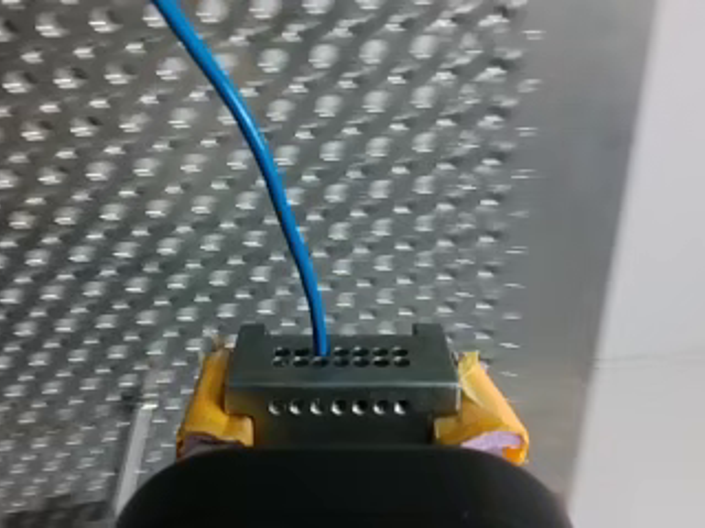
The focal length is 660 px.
Query: i need the depth for the spot at (64, 368)
Result: 34.2 cm.
Query: Estimate the distance from the camera to the spot at (157, 467).
Result: 38.7 cm.
Query: How much farther away does the spot at (595, 207) sit than the spot at (157, 493)?
Result: 23.5 cm.
Query: Depth to the spot at (175, 379), please.
Result: 35.0 cm.
